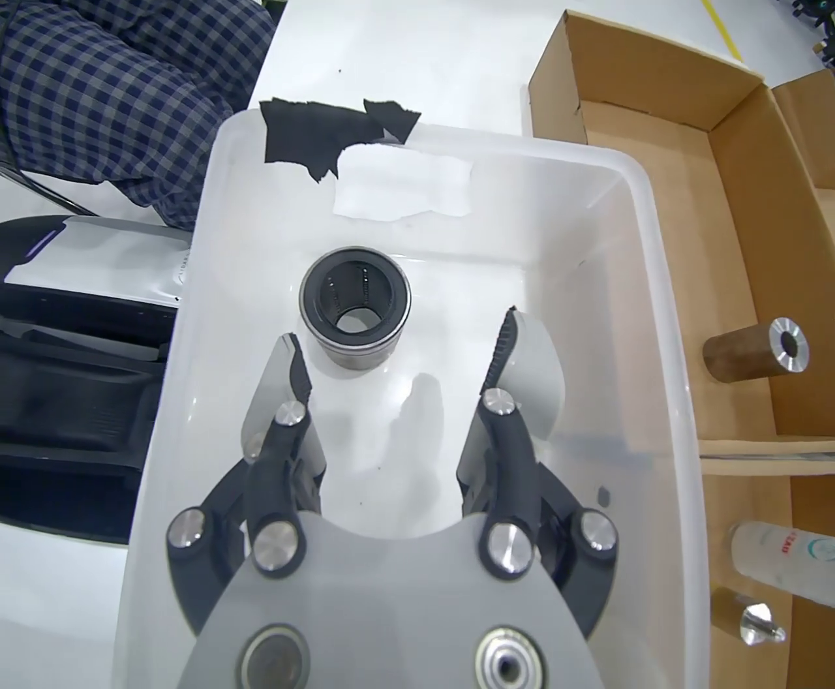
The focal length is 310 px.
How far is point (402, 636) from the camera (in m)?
0.05
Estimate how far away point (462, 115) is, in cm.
26.6
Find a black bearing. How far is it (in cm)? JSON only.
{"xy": [353, 308], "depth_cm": 20.3}
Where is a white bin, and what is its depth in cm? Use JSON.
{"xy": [653, 260], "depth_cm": 13.0}
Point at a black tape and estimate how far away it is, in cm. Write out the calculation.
Pixel: (312, 132)
Edges: (266, 139), (403, 143)
Apparent size = sqrt((403 - 266)**2 + (143 - 139)**2) = 137 px
Real size ~ 6.1 cm
Distance = focal length * real size / apparent size = 310 * 6.1 / 137 = 13.8 cm
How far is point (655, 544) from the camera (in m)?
0.12
